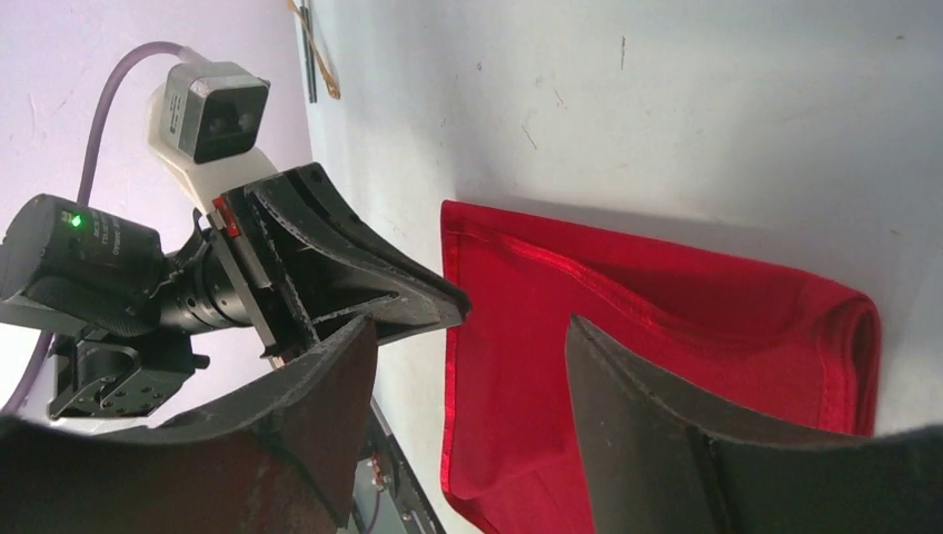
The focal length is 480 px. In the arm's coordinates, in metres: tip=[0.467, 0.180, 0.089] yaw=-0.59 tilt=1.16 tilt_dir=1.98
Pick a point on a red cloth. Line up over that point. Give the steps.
Red cloth: at (757, 328)
Spot straight below the gripper: (637, 281)
Gap right in the image ≈ 0.048 m
Gap up in the image ≈ 0.002 m
Image right, in the arm's axes = (cos(yaw), sin(yaw)) = (cos(-0.59), sin(-0.59)) = (0.831, -0.556)
Image up, in the arm's axes = (-sin(yaw), cos(yaw)) = (0.556, 0.831)
Move = gap right · image right + gap up · image up = 0.048 · (0.831, -0.556) + 0.002 · (0.556, 0.831) = (0.041, -0.025) m
New position = tip + move = (0.467, 0.180) + (0.041, -0.025) = (0.508, 0.155) m
Distance to move = √(0.041² + (-0.025)²) = 0.048 m
Lined up to begin with (within 0.02 m)? 0.048 ≥ 0.02, so no
